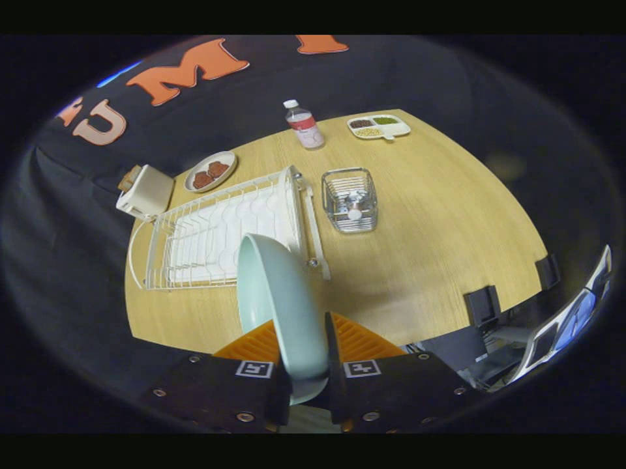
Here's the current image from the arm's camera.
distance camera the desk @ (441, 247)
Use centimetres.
31.4 centimetres
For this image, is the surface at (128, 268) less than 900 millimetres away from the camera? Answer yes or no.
yes
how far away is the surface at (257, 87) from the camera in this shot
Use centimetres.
46.0 centimetres
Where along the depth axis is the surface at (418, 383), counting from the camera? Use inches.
2.1 inches
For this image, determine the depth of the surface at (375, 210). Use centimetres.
30.5 centimetres
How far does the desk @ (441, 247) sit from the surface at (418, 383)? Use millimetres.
317 millimetres
